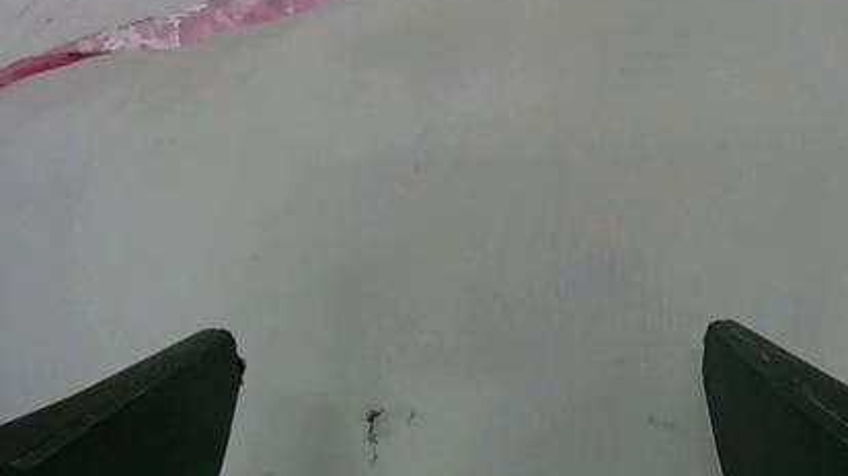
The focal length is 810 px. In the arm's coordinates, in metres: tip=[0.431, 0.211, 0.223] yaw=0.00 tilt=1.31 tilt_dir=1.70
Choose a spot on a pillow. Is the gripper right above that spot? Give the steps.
Pillow: pixel (467, 195)
Going straight down, the gripper lands at: (661, 449)
Offset right in the image: about -0.065 m
Offset up in the image: about 0.102 m
Image right, in the arm's axes = (cos(yaw), sin(yaw)) = (cos(0.00), sin(0.00)) = (1.000, 0.000)
Image up, in the arm's axes = (-sin(yaw), cos(yaw)) = (0.000, 1.000)
Move = offset right * image right + offset up * image up = -0.065 * (1.000, 0.000) + 0.102 * (0.000, 1.000) = (-0.065, 0.102) m
Target = tip + move = (0.431, 0.211) + (-0.065, 0.102) = (0.366, 0.313) m
Distance to move = sqrt((-0.065)^2 + 0.102^2) = 0.121 m
Lined up (within 0.02 m)? 0.121 >= 0.02, so no
